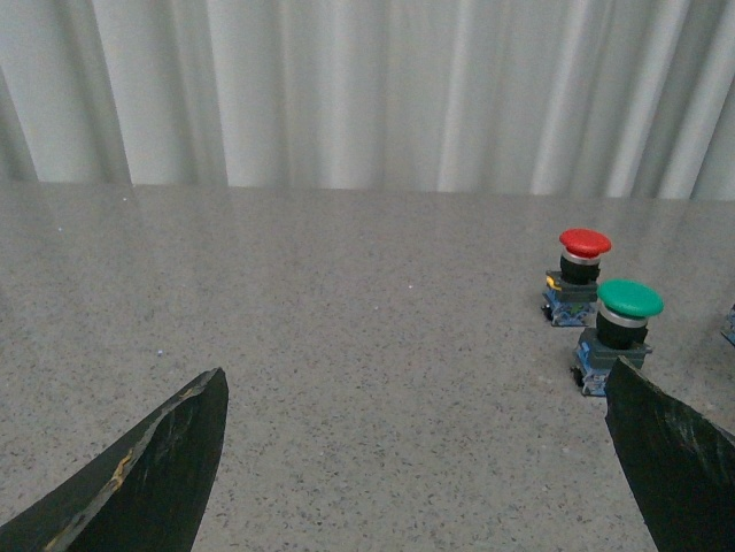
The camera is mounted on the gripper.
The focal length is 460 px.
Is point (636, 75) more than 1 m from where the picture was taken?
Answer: no
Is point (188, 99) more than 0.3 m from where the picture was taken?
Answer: yes
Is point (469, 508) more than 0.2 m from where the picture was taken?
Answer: yes
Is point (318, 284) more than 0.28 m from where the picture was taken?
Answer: yes
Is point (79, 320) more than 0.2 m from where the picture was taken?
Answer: yes
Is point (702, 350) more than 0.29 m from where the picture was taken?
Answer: yes
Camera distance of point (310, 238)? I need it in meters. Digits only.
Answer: 0.53
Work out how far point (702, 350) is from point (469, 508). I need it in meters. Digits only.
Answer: 0.25
